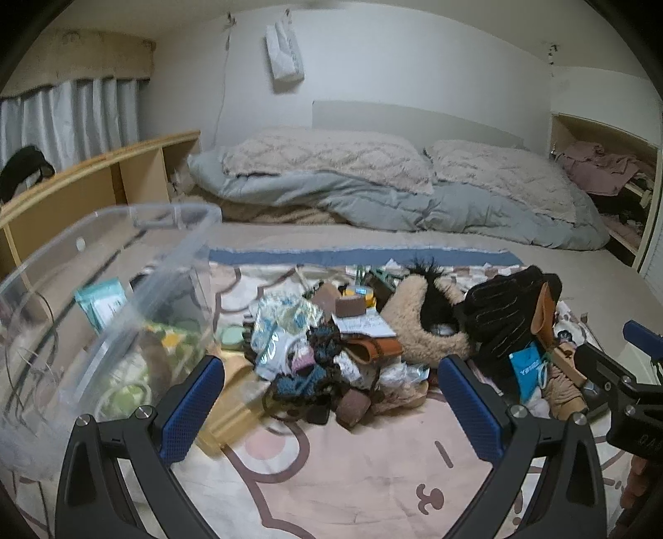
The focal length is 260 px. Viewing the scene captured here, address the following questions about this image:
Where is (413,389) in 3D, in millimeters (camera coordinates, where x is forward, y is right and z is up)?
(265, 97, -121)

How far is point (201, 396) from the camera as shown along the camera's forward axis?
3.35 inches

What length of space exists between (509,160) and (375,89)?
652mm

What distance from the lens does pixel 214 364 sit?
99mm

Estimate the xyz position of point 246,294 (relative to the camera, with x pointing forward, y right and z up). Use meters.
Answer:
(0.453, -0.151, -0.019)

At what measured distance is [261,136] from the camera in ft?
2.518

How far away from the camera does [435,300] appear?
31.7 cm

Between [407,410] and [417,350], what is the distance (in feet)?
0.252

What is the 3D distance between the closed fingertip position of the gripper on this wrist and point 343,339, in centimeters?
15.0

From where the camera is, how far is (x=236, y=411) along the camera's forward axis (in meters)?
0.246

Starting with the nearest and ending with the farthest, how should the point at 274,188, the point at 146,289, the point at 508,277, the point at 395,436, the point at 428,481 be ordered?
the point at 146,289 → the point at 428,481 → the point at 395,436 → the point at 508,277 → the point at 274,188

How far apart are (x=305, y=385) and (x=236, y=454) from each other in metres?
0.115

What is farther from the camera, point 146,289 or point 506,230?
point 506,230

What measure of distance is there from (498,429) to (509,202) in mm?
938

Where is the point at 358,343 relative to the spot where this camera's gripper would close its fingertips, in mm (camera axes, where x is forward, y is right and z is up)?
(124, 30, -26)

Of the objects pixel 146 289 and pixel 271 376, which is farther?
pixel 271 376

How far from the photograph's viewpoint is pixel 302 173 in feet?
2.301

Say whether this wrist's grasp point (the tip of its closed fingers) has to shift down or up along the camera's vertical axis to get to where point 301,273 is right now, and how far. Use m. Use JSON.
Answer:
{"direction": "up", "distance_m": 0.056}

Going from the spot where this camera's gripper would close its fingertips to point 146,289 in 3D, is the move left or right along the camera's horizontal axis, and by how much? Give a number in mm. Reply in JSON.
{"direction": "left", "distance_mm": 136}

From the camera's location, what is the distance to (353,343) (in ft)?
0.879

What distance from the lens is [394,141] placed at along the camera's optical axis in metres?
0.767

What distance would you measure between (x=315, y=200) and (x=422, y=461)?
69.4 cm

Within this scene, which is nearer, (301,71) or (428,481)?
(428,481)

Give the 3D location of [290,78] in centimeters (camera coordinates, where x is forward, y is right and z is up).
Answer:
(80.5, -16.1, 86.7)

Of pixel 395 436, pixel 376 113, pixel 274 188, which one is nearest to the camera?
pixel 395 436

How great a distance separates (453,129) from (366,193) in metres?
0.727

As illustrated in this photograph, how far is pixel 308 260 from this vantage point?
1.795ft
